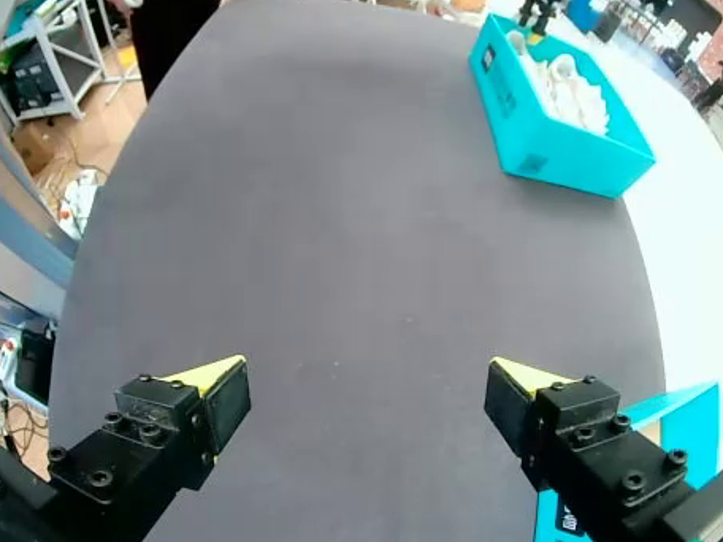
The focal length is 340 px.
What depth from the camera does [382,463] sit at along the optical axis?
32.5 cm

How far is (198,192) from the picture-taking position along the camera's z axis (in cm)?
41.5

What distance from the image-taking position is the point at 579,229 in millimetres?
491

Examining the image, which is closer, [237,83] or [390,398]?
[390,398]

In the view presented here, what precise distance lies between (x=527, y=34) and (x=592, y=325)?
0.598 meters

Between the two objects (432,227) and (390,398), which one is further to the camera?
(432,227)

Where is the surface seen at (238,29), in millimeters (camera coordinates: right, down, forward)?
(-290, -548, 581)

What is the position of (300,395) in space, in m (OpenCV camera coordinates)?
(-0.066, 0.136, 0.343)

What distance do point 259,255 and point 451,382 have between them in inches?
10.85

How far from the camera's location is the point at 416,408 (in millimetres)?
354

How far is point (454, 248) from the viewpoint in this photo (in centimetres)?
43.8

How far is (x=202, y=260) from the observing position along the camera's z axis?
1.250 ft

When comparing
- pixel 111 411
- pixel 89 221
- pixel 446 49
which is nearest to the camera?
pixel 111 411

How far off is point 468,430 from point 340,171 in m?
0.382

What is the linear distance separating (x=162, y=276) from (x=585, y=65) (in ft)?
3.176

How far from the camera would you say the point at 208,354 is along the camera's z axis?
343mm

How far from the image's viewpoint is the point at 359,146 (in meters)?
0.482

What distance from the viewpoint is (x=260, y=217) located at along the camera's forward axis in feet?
1.359

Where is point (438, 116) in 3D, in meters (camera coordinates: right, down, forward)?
(0.137, -0.274, 0.538)

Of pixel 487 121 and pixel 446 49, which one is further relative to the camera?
pixel 446 49

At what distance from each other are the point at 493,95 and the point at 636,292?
463 mm

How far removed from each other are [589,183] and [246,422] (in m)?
0.663

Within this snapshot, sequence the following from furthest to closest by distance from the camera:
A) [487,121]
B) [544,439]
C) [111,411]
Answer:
[487,121] > [111,411] > [544,439]
